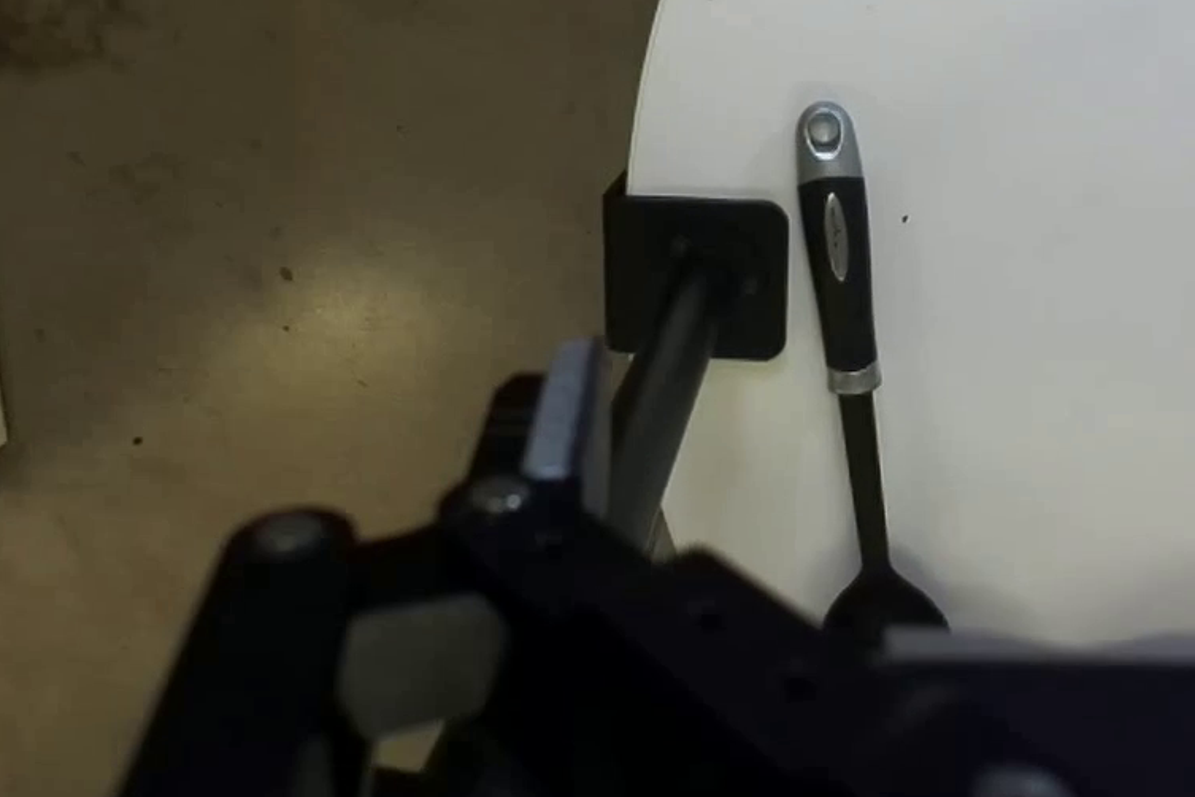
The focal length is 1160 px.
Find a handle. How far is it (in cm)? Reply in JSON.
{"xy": [824, 137], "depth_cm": 51.5}
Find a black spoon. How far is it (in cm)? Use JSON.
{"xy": [881, 600], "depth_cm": 56.5}
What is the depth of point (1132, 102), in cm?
49.8
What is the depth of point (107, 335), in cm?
144.3
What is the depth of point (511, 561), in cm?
10.6
